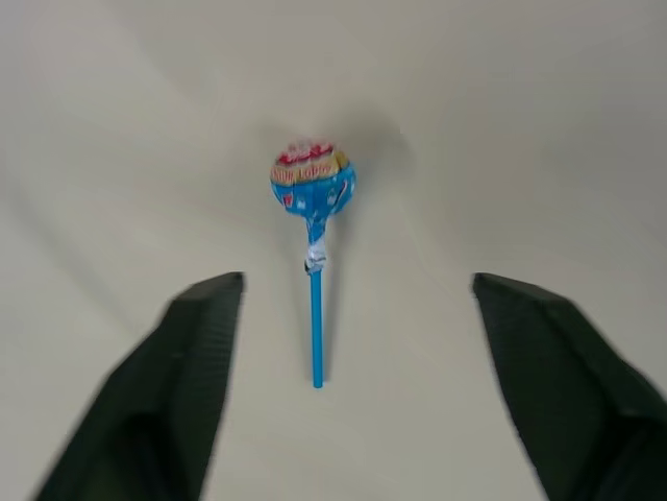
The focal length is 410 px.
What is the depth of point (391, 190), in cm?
13.8
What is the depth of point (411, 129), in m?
0.13
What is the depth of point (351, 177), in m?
0.13
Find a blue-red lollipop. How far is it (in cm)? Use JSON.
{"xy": [314, 183], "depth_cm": 13.1}
